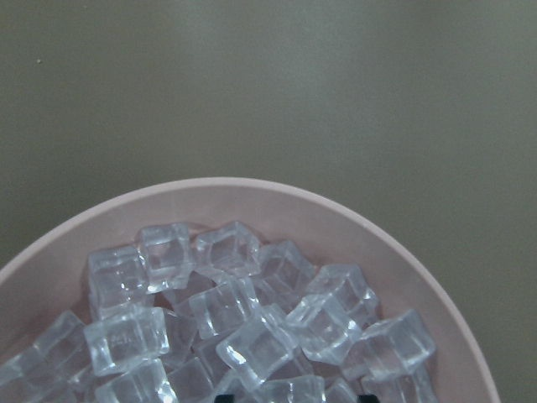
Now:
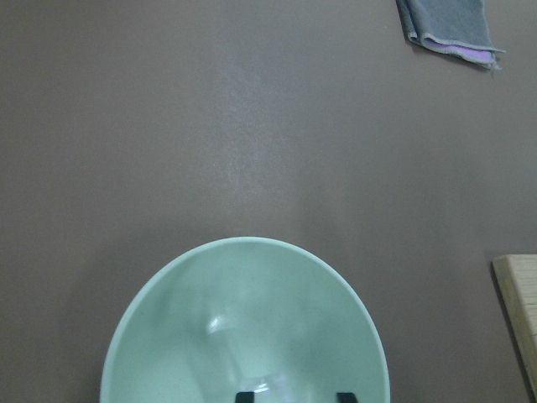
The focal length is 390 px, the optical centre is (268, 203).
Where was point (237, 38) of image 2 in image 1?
out of view
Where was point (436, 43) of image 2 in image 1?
out of view
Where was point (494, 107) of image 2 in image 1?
out of view
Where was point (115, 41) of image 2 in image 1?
[497, 73]
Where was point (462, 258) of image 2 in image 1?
out of view
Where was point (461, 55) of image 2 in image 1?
out of view
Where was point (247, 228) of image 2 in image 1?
out of view
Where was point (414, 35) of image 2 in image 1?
out of view
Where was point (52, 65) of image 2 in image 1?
[468, 110]
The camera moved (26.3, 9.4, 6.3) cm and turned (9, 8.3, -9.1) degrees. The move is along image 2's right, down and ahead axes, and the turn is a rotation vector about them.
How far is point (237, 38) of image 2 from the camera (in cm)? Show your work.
In image 1: out of view, so can't triangulate
Depth by eye ≈ 33.3 cm
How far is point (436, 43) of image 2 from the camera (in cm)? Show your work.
In image 1: out of view, so can't triangulate
Depth by eye ≈ 41.6 cm
